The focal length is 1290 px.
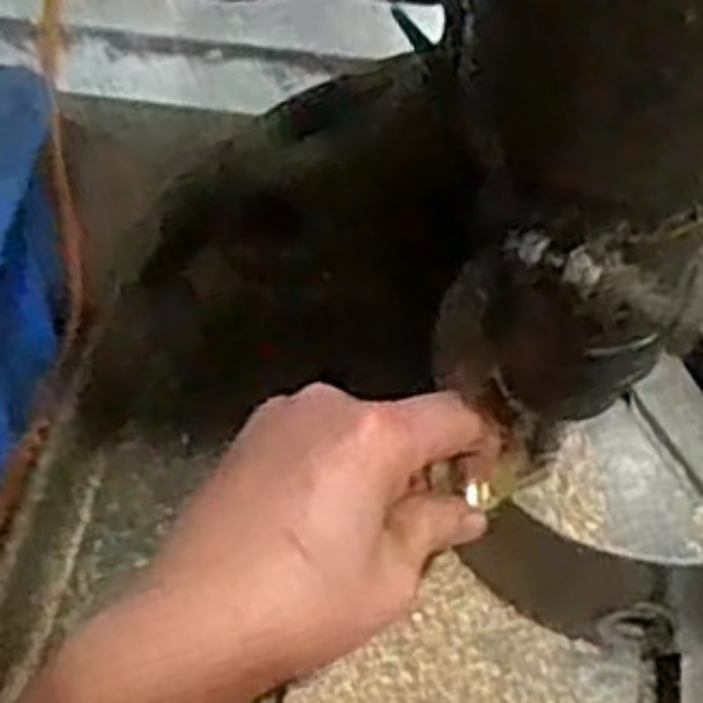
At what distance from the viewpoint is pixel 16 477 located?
52.5 cm

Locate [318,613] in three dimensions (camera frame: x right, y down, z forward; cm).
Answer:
(-0.9, 7.2, 35.3)

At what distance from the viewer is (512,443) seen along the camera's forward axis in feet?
1.422

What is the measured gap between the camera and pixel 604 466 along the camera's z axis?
437 mm

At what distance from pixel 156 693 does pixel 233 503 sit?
0.184 feet

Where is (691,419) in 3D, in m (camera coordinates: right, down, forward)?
(0.119, 0.024, 0.445)

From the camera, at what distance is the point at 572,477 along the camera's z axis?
0.434 meters

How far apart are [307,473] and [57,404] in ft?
0.756

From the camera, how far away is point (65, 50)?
1.479m

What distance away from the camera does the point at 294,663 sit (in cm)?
35.2

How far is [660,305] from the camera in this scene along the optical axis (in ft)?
0.972

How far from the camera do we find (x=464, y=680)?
0.462 meters

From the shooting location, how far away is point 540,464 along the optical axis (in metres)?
0.430

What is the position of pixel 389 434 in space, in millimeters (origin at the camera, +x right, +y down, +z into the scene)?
(11, 24, 363)
